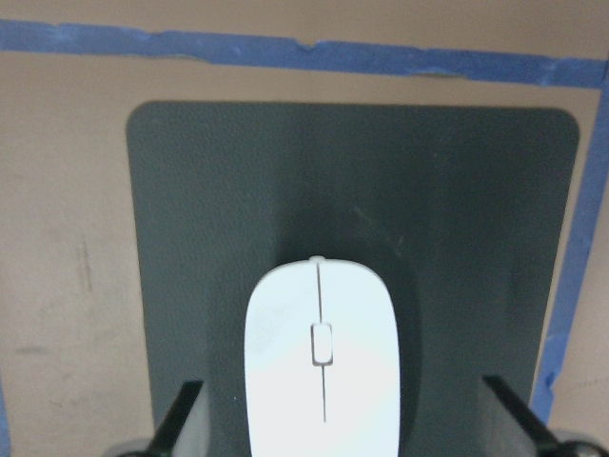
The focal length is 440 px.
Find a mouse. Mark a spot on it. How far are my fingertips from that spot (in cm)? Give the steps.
Where the fingertips would meet: at (338, 387), depth ≈ 16.0 cm
Mouse: at (322, 351), depth ≈ 15.9 cm
Ahead = object depth - fingertip depth = 15.9 - 16.0 = -0.1 cm
Right of the fingertips ≈ -0.6 cm
Down from the fingertips ≈ -1.4 cm
Total distance = sqrt(ahead^2 + right^2 + down^2) = sqrt((-0.1)^2 + (-0.6)^2 + (-1.4)^2) = 1.5 cm
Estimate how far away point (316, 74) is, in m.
0.154
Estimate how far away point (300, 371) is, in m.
0.159
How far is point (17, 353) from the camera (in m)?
0.180
